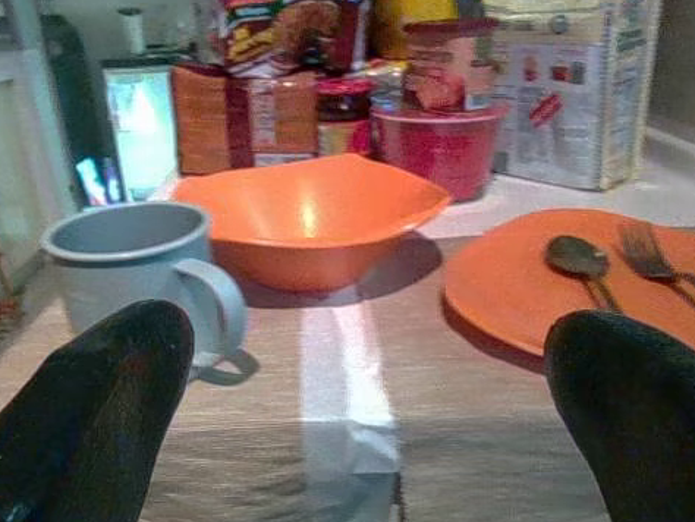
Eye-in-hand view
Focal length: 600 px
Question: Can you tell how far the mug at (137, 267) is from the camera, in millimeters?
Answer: I'd say 272 mm.

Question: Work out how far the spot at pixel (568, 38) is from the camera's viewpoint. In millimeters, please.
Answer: 547 mm, roughly.

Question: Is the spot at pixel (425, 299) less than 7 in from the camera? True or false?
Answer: false

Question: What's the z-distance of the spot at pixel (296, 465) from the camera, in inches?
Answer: It's 11.5 in away.

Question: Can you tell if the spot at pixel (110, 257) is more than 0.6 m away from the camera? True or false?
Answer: false

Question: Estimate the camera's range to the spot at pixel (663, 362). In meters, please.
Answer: The depth is 0.077 m.

